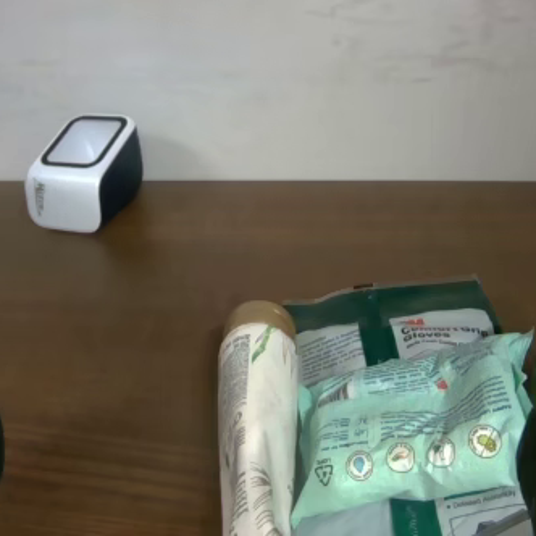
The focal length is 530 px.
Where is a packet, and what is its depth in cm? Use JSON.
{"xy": [414, 422], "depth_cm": 23.9}
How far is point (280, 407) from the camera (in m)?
0.259
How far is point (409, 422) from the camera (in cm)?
24.0
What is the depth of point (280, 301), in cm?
41.7
